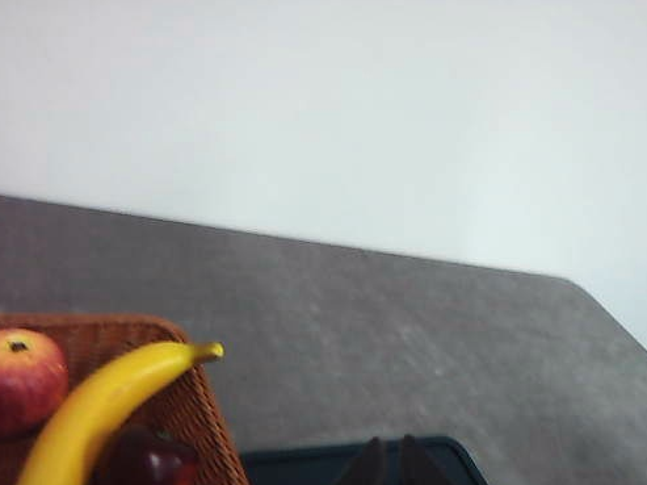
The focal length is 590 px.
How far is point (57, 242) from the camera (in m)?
0.634
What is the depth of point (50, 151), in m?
0.647
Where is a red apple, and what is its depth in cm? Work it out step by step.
Pixel: (13, 366)
Edges: (15, 329), (15, 435)
Span in pixels = 435 − 329 = 106 px
Real span ≈ 7.4 cm
Distance = focal length × real span ÷ span in pixels = 590 × 7.4 ÷ 106 = 41.2 cm
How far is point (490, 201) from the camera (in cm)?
100.8
